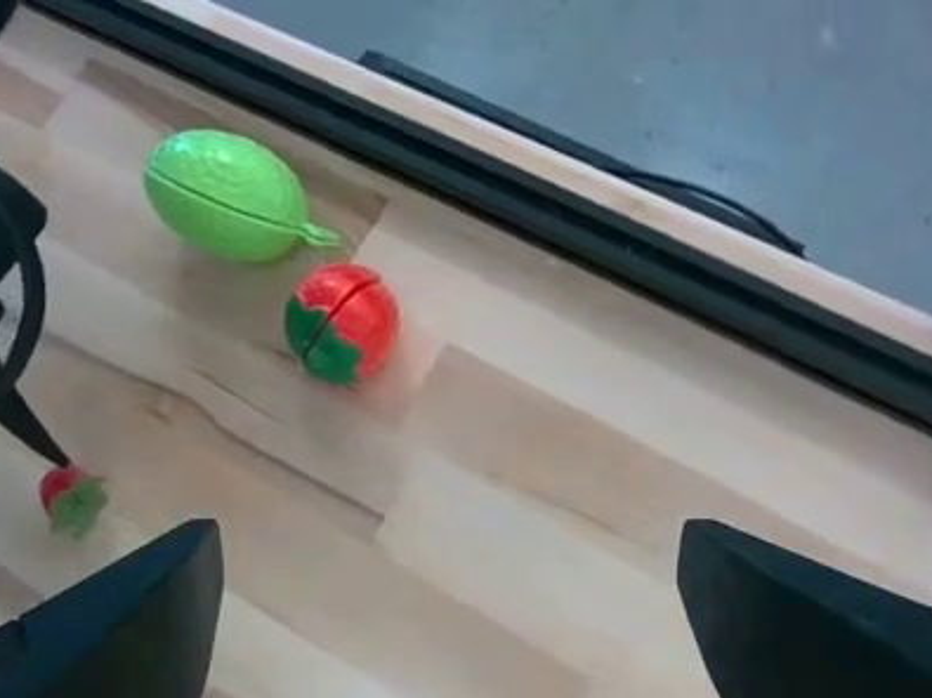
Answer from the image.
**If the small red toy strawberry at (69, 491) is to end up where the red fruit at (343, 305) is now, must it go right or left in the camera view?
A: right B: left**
A

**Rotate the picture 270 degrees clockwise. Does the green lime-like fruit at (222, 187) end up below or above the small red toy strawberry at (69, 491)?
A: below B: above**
B

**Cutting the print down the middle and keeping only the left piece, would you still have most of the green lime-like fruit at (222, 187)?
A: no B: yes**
B

